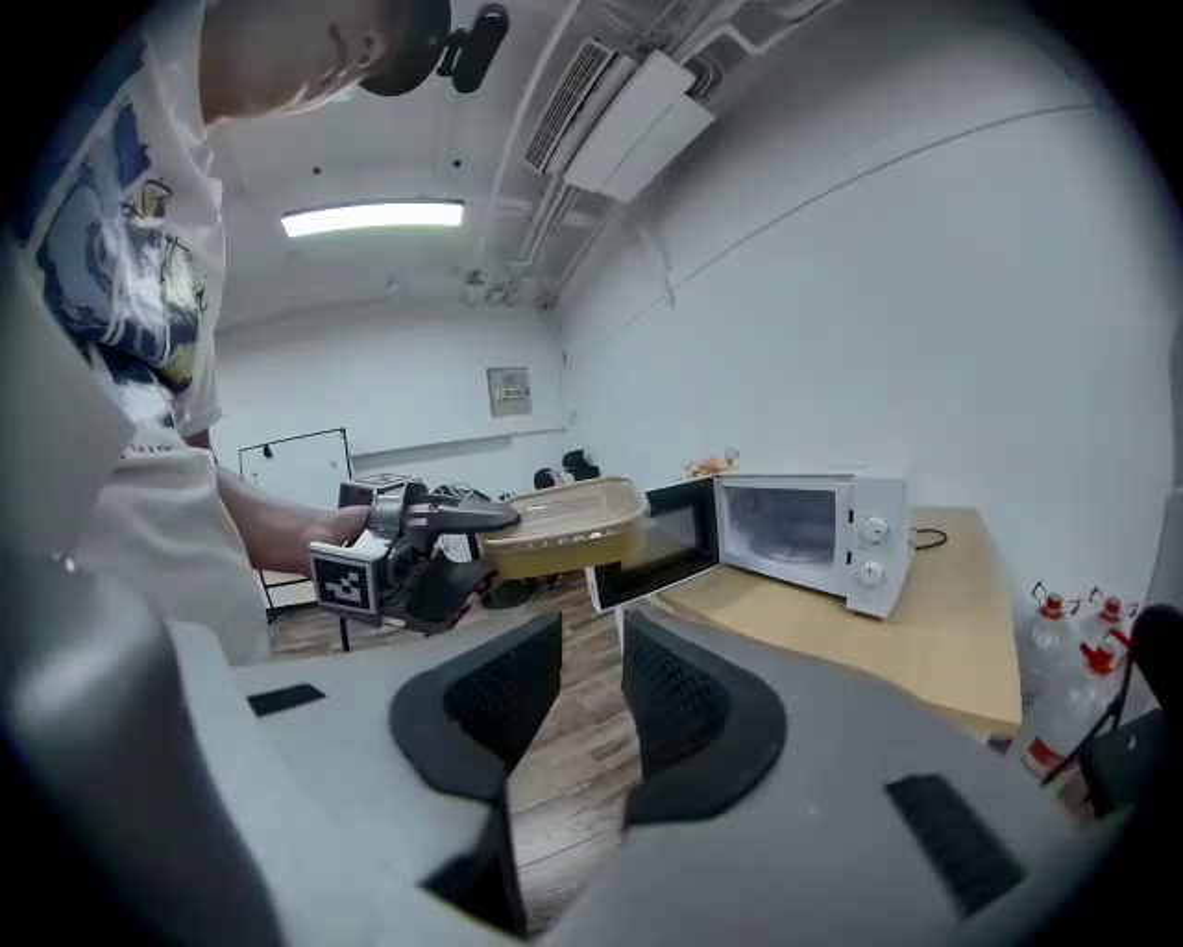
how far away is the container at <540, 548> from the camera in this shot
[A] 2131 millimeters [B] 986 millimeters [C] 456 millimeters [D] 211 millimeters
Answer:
D
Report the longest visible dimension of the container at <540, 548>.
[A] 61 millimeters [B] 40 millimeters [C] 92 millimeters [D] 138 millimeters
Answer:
D
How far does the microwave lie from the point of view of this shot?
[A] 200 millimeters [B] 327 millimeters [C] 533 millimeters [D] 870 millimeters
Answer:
C
